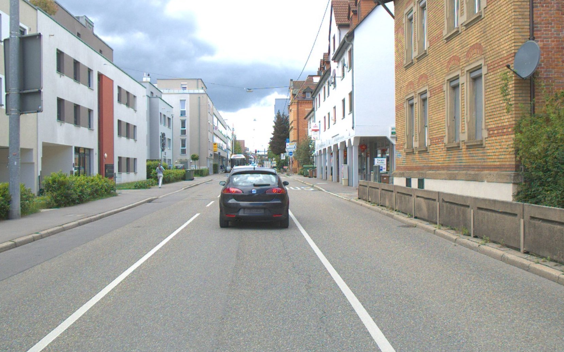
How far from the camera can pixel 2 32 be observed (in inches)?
995

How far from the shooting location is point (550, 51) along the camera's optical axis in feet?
43.1

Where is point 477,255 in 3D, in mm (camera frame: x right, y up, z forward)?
(3498, -1360, 9906)

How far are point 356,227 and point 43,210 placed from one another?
10950 millimetres

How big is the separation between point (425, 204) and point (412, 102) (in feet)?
27.2

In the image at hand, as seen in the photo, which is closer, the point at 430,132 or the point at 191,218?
the point at 191,218

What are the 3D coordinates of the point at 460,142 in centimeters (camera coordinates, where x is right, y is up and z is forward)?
(537, 96, 1655)

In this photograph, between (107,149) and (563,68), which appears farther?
(107,149)

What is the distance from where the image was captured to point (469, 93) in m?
15.9

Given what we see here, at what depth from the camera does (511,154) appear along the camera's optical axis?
527 inches

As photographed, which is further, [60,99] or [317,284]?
[60,99]

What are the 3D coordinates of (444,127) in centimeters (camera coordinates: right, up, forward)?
(536, 152, 1814)

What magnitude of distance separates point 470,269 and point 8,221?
1198 centimetres

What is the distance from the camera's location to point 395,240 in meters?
11.6

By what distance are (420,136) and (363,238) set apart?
10131 mm

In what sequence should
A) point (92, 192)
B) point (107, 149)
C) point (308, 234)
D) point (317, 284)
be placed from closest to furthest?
point (317, 284)
point (308, 234)
point (92, 192)
point (107, 149)

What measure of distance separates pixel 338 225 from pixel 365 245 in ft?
11.5

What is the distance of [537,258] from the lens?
863cm

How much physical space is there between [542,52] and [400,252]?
6.64m

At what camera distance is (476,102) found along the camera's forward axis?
15.9 metres

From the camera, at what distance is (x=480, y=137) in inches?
621

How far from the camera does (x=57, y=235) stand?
1294cm

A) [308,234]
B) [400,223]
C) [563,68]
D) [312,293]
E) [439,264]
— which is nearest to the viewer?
[312,293]
